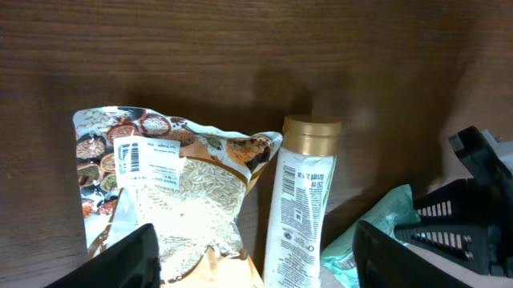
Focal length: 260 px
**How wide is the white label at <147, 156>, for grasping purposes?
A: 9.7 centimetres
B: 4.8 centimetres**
B

